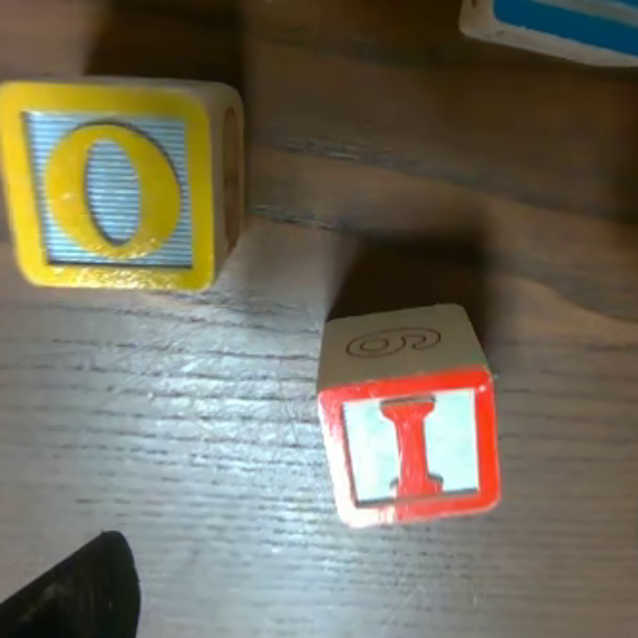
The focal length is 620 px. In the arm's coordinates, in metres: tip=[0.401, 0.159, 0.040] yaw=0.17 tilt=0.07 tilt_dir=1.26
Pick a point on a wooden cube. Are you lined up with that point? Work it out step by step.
Wooden cube: pixel (598, 31)
Spot straight below the gripper: (370, 495)
Gap right in the picture ≈ 0.030 m
Gap up in the picture ≈ 0.076 m
Picture right, in the arm's axes = (cos(yaw), sin(yaw)) = (cos(0.17), sin(0.17)) = (0.986, 0.169)
Picture up, in the arm's axes = (-sin(yaw), cos(yaw)) = (-0.169, 0.986)
Move = gap right × picture right + gap up × picture up = 0.030 × (0.986, 0.169) + 0.076 × (-0.169, 0.986) = (0.017, 0.080) m
Goal = tip + move = (0.401, 0.159) + (0.017, 0.080) = (0.418, 0.239) m
Distance to move = √(0.017² + 0.080²) = 0.082 m
Lined up (within 0.02 m)? 0.082 ≥ 0.02, so no
